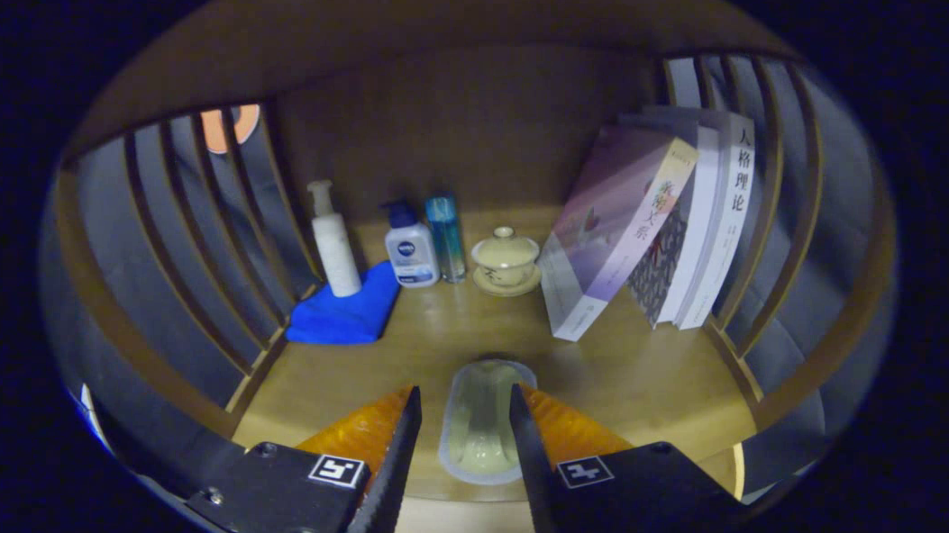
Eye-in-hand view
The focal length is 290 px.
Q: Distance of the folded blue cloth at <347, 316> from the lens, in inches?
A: 12.8 inches
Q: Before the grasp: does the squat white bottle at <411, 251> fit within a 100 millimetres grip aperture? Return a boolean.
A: True
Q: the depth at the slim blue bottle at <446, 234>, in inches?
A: 14.1 inches
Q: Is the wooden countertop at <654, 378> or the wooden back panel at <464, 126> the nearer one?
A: The wooden countertop
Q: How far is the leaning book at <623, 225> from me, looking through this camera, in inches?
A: 8.2 inches
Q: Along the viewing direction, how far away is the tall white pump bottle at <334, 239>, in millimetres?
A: 355 millimetres
